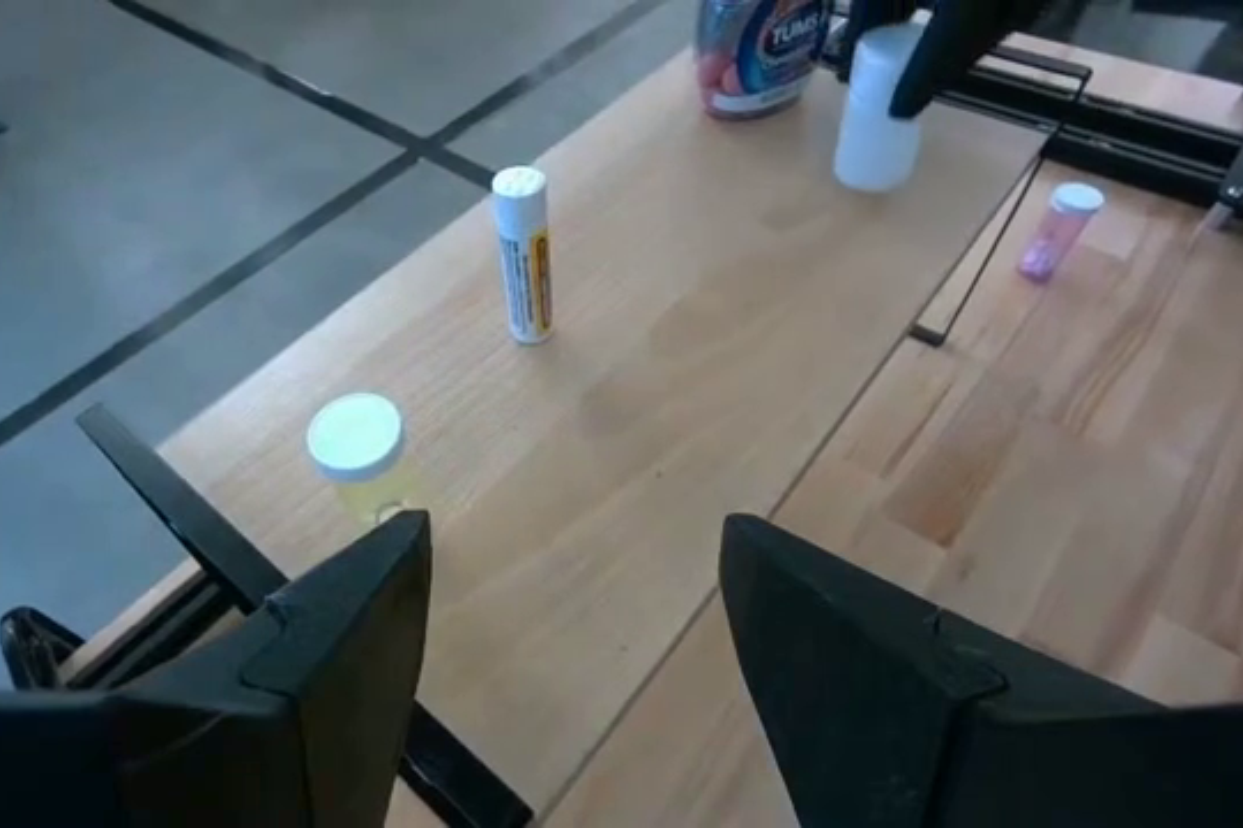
The width across the white cap at [357, 438] works out to 2.8 cm.
The depth of the small white bottle at [878, 134] is 32.1 cm.
When the thin white vial at [519, 249] and the white cap at [357, 438] are compared by distance to the camera, the closer is the white cap.
